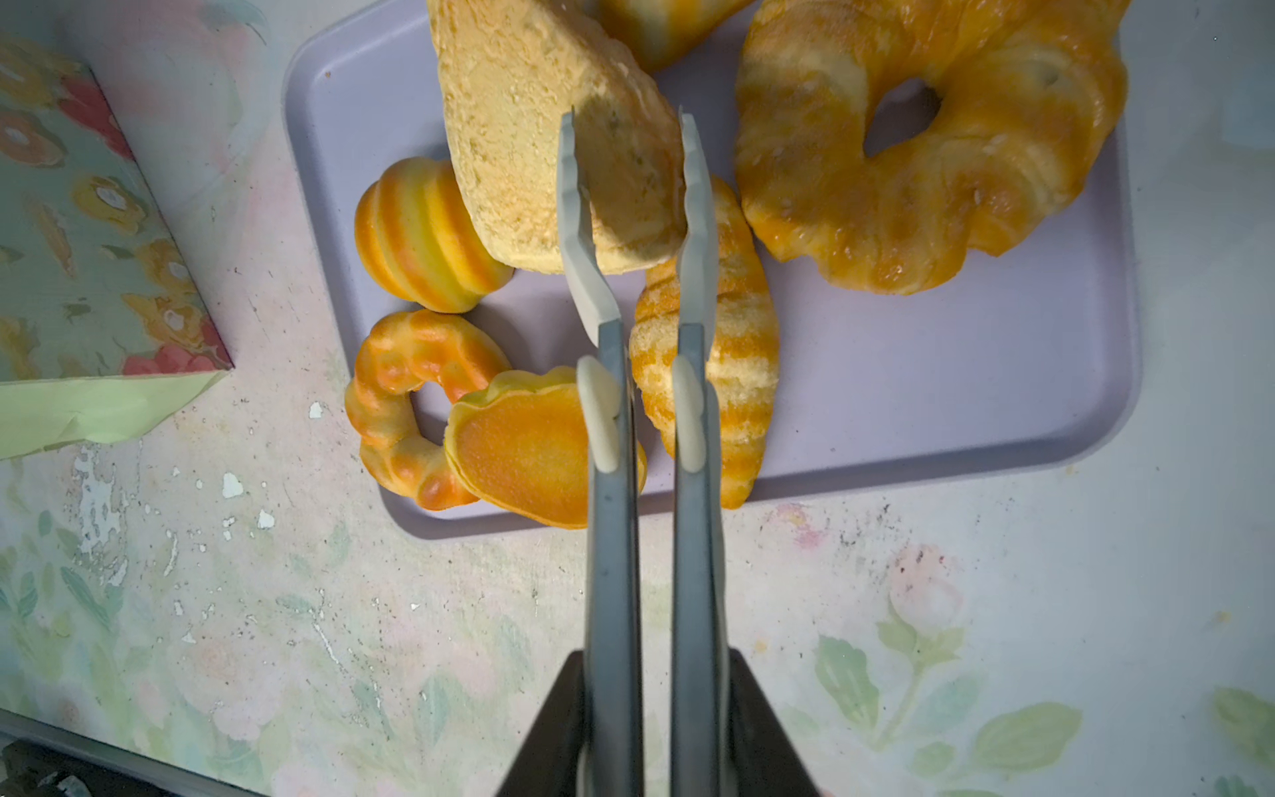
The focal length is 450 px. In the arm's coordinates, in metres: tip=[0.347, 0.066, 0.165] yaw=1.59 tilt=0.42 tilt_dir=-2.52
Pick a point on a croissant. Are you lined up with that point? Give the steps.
Croissant: at (1020, 64)
Spot straight below the gripper: (643, 675)
Error right in the picture ~ 0.105 m
Error up in the picture ~ 0.154 m
Picture right, in the arm's axes = (cos(yaw), sin(yaw)) = (cos(1.59), sin(1.59)) = (-0.019, 1.000)
Picture up, in the arm's axes = (-sin(yaw), cos(yaw)) = (-1.000, -0.019)
Move = error right * picture right + error up * picture up = 0.105 * (-0.019, 1.000) + 0.154 * (-1.000, -0.019) = (-0.156, 0.102) m
Target = tip + move = (0.347, 0.066) + (-0.156, 0.102) = (0.191, 0.168) m
Distance to move = sqrt((-0.156)**2 + 0.102**2) = 0.186 m
Lined up (within 0.02 m)? 0.186 >= 0.02, so no
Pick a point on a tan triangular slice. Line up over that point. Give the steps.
Tan triangular slice: at (528, 59)
Spot straight below the gripper: (643, 675)
Error right in the picture ~ -0.047 m
Error up in the picture ~ 0.145 m
Picture right, in the arm's axes = (cos(yaw), sin(yaw)) = (cos(1.59), sin(1.59)) = (-0.019, 1.000)
Picture up, in the arm's axes = (-sin(yaw), cos(yaw)) = (-1.000, -0.019)
Move = error right * picture right + error up * picture up = -0.047 * (-0.019, 1.000) + 0.145 * (-1.000, -0.019) = (-0.144, -0.050) m
Target = tip + move = (0.347, 0.066) + (-0.144, -0.050) = (0.203, 0.016) m
Distance to move = sqrt((-0.144)**2 + (-0.050)**2) = 0.152 m
Lined up before the move (within 0.02 m)? 0.152 >= 0.02, so no
